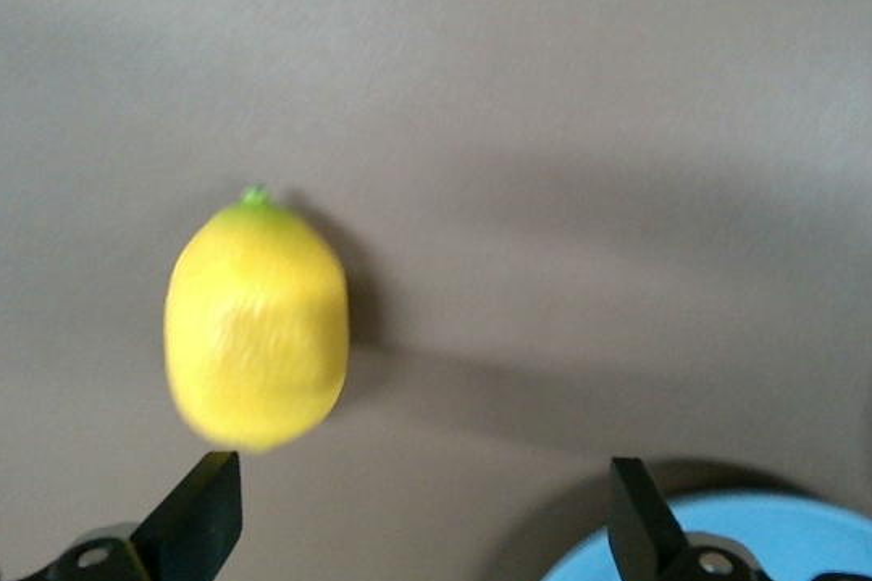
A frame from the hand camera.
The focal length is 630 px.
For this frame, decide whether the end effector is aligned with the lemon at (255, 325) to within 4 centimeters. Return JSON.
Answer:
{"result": false}
